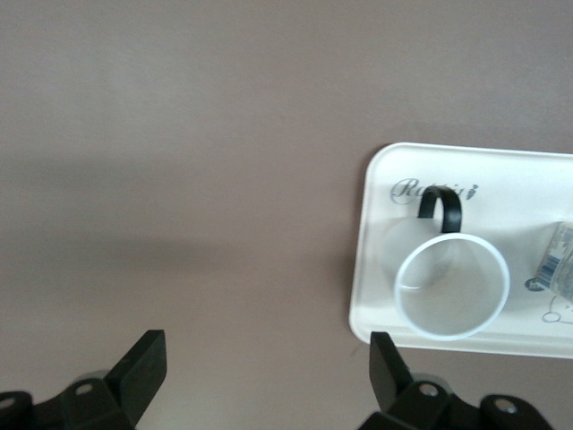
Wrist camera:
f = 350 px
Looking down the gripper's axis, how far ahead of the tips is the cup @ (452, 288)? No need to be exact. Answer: 18 centimeters
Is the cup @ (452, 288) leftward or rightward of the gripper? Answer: right
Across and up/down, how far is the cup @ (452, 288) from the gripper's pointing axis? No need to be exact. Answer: 17 centimeters to the right and 2 centimeters down
